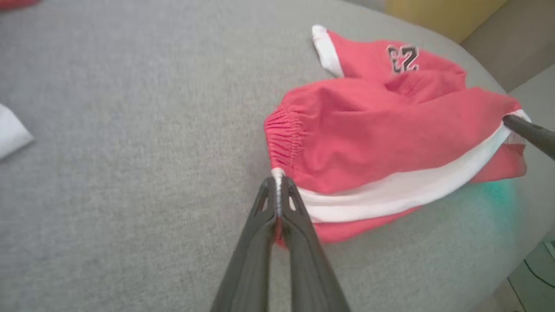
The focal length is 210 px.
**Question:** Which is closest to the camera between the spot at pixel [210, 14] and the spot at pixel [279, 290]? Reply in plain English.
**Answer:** Closer: the spot at pixel [279, 290]

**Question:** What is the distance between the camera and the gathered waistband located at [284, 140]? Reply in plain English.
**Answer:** Estimated at 117 mm.

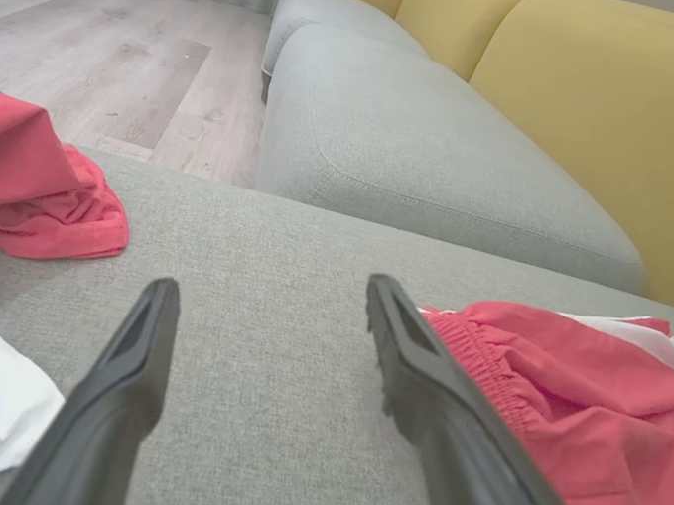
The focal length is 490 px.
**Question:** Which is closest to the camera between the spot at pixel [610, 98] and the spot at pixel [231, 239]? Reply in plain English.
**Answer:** Closer: the spot at pixel [231, 239]

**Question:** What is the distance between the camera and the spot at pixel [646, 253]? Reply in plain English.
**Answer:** Estimated at 845 mm.

